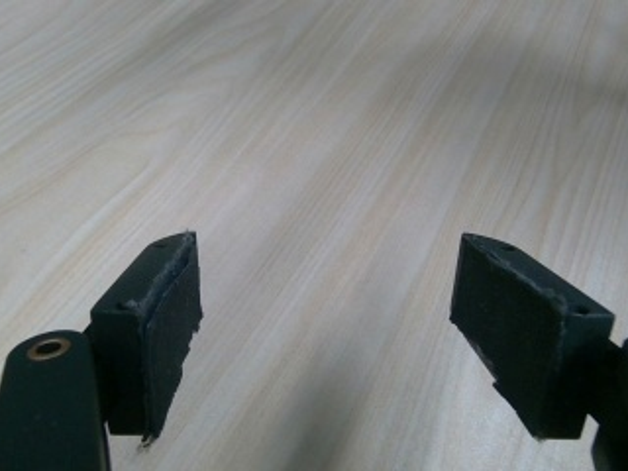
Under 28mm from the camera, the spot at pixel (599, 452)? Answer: no
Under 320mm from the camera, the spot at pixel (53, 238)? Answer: yes
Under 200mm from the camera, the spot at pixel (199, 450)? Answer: yes
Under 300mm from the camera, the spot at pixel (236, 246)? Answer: yes
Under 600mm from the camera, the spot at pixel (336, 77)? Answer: yes
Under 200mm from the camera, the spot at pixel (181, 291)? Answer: yes
